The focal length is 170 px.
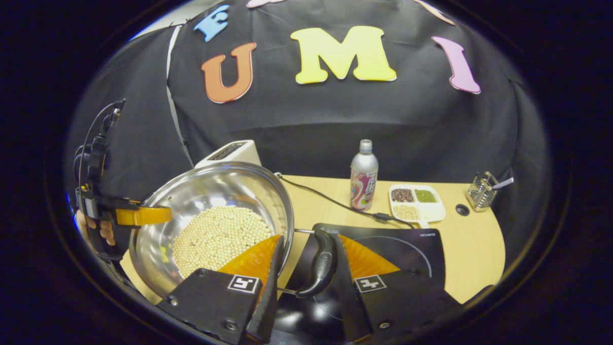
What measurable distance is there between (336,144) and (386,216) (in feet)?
1.202

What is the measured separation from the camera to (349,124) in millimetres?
555

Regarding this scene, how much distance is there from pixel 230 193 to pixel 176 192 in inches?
4.43

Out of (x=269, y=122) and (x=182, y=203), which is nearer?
(x=182, y=203)

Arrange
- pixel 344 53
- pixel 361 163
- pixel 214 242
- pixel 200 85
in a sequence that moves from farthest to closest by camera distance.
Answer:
1. pixel 200 85
2. pixel 344 53
3. pixel 361 163
4. pixel 214 242

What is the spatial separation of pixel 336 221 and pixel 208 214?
294mm

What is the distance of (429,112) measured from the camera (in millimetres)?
419

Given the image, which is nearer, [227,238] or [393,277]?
[393,277]

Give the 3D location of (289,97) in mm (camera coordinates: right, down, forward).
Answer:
(-65, -331, 563)

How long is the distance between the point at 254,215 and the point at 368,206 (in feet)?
0.980

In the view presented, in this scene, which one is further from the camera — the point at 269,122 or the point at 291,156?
the point at 291,156

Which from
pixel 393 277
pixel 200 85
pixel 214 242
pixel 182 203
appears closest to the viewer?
pixel 393 277

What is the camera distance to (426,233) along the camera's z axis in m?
0.238

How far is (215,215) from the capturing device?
0.740 feet

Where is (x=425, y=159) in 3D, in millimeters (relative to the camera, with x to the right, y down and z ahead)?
(468, -60, 511)

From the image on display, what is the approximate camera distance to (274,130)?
2.103ft

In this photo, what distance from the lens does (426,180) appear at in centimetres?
54.9

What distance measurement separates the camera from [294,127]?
0.617 meters

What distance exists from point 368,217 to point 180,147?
848 mm

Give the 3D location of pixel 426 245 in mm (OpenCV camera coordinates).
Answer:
(228, 157, 214)

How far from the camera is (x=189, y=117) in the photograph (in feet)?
2.264

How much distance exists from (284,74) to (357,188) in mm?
538

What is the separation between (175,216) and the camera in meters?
0.210
